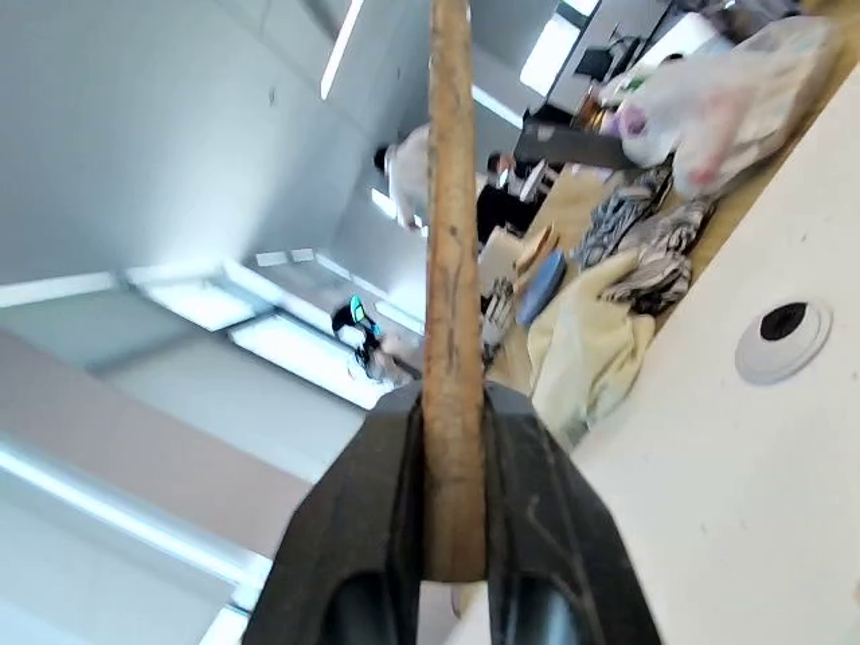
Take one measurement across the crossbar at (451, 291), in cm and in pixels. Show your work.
Actual size: about 1.1 cm
Endpoints: (428, 291), (478, 291)
Size in the image = 478 - 428 = 50 px
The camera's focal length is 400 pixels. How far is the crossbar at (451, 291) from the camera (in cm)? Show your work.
Depth = focal length * actual size / size in the image = 400 * 1.1 / 50 = 8.8 cm
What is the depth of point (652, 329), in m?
0.40
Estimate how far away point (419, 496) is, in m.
0.07
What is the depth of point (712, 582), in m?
0.22
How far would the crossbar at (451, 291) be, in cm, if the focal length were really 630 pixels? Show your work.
Depth = focal length * actual size / size in the image = 630 * 1.1 / 50 = 13.9 cm
